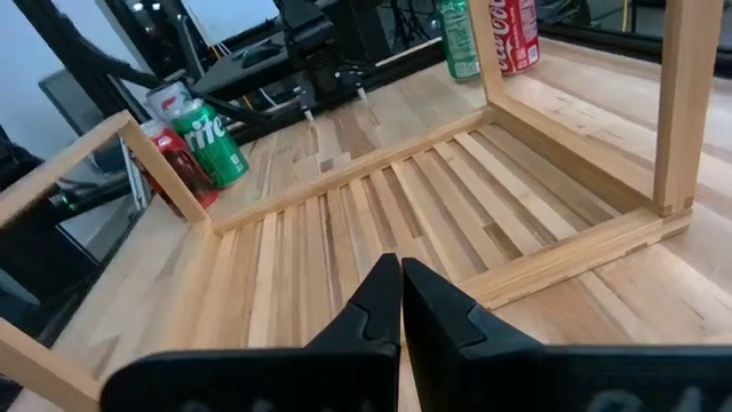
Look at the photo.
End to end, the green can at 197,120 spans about 12.2 cm.
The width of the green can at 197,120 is 5.6 cm.
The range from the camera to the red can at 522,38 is 48.9 cm.
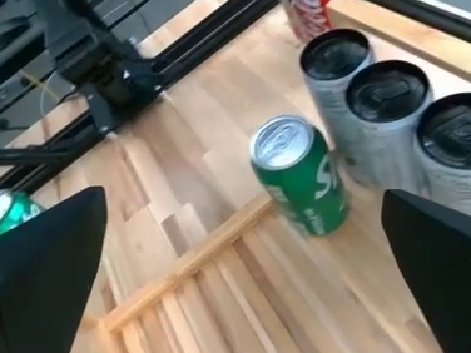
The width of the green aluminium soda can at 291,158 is 5.6 cm.
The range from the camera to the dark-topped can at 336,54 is 31.5 cm.
